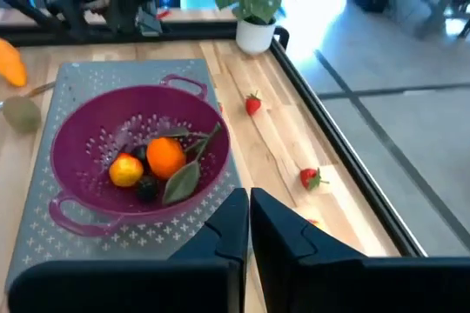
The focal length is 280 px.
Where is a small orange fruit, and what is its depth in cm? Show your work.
Location: (165, 156)
Endpoints: (156, 138), (173, 173)
Size in the image = sqrt((173 - 156)^2 + (173 - 138)^2) = 39 px
Actual size: about 3.8 cm
Depth = focal length * actual size / size in the image = 280 * 3.8 / 39 = 27.3 cm
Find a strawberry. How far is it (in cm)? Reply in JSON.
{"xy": [252, 103], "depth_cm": 58.1}
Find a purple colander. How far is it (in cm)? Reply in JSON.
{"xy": [116, 123], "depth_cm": 29.9}
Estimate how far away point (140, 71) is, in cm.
42.7
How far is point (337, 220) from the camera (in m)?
0.456
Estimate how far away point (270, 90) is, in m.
0.651
